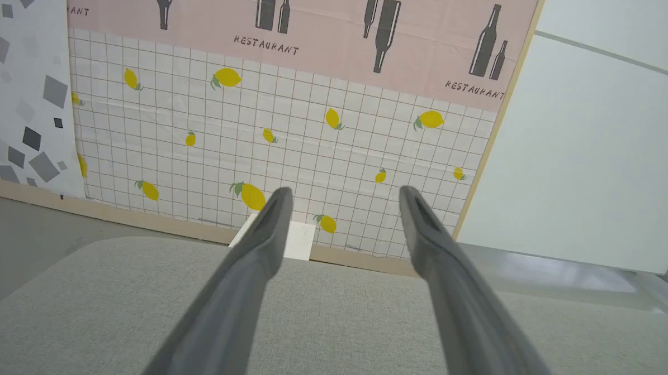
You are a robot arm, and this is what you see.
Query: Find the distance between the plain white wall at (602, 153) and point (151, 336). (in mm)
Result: I'd say 1432 mm.
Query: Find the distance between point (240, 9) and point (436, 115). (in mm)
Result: I'd say 610 mm.
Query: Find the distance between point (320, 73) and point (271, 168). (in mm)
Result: I'd say 324 mm.
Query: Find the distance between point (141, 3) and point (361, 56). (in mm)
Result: I'd say 605 mm.
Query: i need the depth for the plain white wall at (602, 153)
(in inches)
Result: It's roughly 39.4 in from the lens.
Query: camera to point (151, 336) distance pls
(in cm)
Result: 26.3 cm or so.
